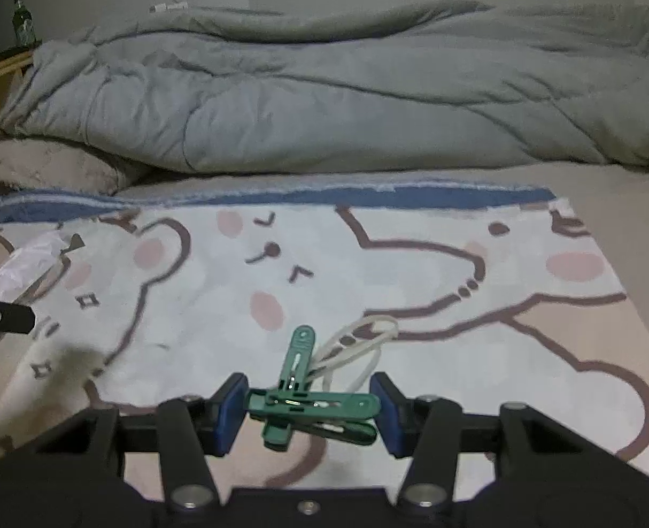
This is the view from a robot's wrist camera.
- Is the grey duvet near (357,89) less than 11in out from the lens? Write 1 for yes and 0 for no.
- 0
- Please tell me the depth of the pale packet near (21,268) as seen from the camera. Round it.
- approx. 8in
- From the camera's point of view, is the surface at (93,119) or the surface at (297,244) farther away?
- the surface at (93,119)
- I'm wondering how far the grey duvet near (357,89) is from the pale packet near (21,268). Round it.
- approx. 21in
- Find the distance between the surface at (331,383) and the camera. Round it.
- approx. 11in
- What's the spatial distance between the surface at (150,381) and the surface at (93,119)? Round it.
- approx. 20in
